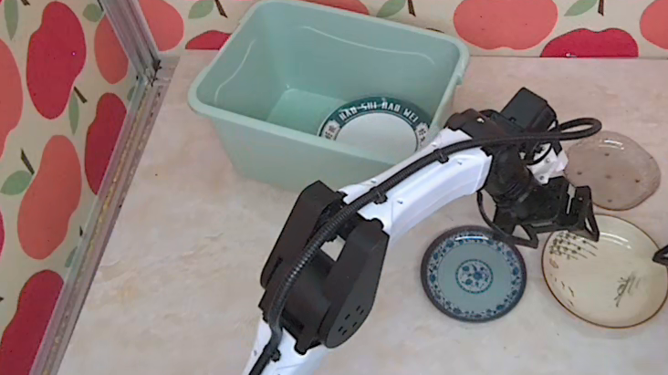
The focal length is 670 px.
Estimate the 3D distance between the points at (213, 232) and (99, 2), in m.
0.447
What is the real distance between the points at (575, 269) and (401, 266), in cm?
25.2
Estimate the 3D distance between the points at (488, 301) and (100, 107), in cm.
71.2
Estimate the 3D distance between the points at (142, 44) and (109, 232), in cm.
37.3
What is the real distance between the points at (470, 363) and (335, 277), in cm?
38.1
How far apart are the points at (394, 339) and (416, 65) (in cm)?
40.8
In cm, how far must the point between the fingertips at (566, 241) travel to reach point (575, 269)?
6.9
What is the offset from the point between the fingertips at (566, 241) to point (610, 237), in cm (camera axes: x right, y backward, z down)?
7.9, -6.8, 0.7
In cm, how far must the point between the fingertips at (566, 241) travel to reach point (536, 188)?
12.6
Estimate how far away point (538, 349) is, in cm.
89.9
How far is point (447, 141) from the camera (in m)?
0.706
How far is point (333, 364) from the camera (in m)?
0.888
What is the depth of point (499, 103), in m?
1.177
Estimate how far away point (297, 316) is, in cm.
59.7
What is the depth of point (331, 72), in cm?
109.6
